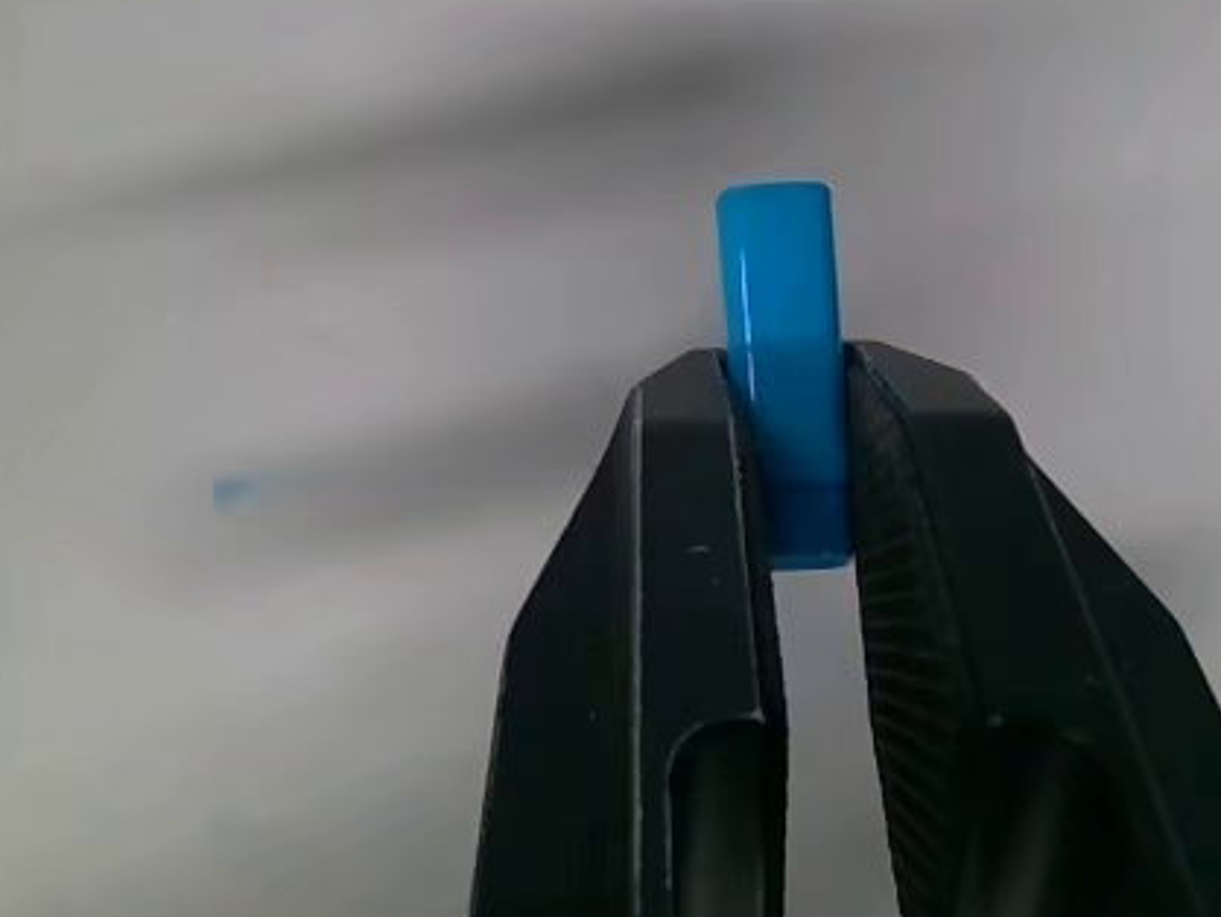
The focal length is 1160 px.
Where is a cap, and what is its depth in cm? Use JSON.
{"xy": [778, 316], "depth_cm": 9.4}
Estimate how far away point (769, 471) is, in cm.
9.1
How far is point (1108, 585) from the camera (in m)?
0.07
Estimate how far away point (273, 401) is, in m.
0.14
